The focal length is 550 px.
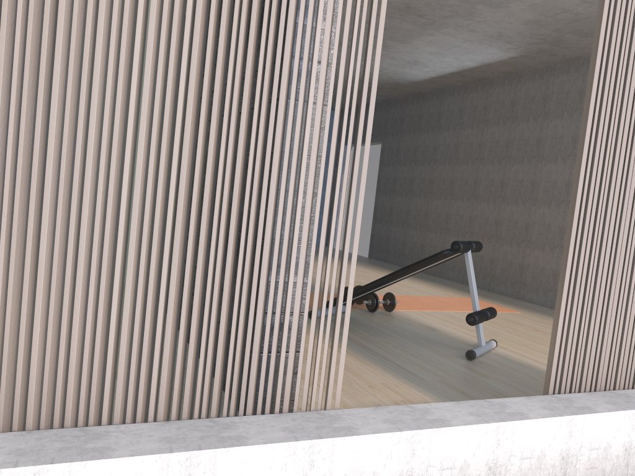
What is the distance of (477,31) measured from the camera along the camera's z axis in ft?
18.1

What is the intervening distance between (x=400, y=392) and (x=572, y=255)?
110cm

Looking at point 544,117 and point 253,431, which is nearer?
point 253,431

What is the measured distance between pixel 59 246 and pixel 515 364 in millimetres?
3022

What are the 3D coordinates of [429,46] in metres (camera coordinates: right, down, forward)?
(1.26, -2.15, 6.19)

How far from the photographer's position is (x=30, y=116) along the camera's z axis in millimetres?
1325

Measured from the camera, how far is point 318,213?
1652 mm

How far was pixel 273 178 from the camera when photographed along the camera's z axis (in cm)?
158

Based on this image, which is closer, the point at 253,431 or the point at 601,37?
the point at 253,431

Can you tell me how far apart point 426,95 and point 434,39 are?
266 cm

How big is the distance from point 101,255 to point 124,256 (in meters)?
0.06

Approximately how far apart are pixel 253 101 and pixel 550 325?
12.8 ft

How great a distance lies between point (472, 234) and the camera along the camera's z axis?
24.1ft

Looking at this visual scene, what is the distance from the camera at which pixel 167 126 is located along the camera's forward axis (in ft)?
4.73

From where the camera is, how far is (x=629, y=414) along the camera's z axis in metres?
2.05

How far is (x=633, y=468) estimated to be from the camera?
2.10 meters

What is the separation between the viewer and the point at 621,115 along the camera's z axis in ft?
7.11

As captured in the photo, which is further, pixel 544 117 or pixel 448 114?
pixel 448 114

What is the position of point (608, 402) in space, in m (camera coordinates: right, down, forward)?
(1.12, 0.63, 2.11)

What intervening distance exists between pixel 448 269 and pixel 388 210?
1.89 meters

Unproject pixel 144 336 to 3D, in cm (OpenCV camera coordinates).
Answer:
(-46, 27, 148)

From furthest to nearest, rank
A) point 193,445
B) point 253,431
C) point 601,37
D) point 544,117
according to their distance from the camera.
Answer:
point 544,117 > point 601,37 > point 253,431 > point 193,445

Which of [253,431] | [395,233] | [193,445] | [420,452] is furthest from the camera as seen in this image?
[395,233]
